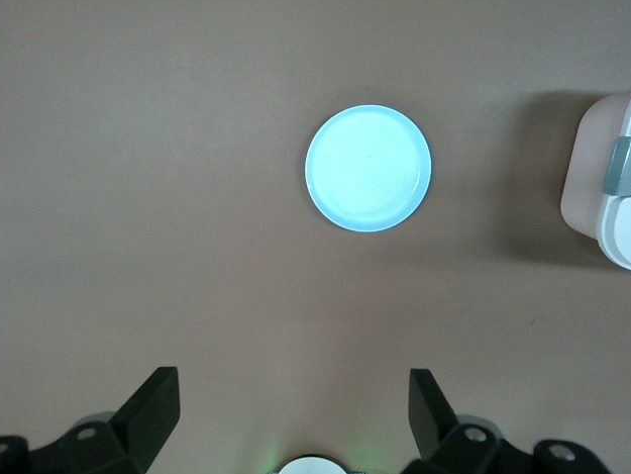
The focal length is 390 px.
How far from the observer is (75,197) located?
0.63 metres

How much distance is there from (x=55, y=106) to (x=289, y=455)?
0.71 meters

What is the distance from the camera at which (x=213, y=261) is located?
2.110ft

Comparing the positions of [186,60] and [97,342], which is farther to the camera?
[97,342]

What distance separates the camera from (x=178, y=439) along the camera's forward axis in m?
0.73

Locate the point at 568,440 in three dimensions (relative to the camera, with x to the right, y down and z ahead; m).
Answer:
(0.456, 0.365, 0.688)

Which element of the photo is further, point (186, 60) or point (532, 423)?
point (532, 423)

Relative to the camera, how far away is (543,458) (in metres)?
0.09

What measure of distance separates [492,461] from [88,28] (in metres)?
0.70

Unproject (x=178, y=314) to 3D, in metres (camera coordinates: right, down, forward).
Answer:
(-0.235, 0.134, 0.669)

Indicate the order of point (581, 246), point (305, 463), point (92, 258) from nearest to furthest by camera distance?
point (581, 246) < point (92, 258) < point (305, 463)

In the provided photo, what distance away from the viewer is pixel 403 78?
0.56 m

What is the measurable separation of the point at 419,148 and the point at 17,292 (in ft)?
2.34

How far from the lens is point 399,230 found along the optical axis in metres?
0.62

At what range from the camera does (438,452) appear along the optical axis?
97 millimetres

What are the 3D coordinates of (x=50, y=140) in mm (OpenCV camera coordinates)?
(-413, -150, 611)

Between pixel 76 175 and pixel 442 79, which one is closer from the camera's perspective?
pixel 442 79

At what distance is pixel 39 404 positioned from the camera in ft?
2.38

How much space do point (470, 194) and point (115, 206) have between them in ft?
1.84

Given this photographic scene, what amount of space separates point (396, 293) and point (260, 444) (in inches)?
15.18

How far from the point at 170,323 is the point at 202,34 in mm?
463

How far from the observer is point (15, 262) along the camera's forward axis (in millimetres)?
661

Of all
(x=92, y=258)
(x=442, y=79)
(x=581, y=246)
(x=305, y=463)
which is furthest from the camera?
(x=305, y=463)
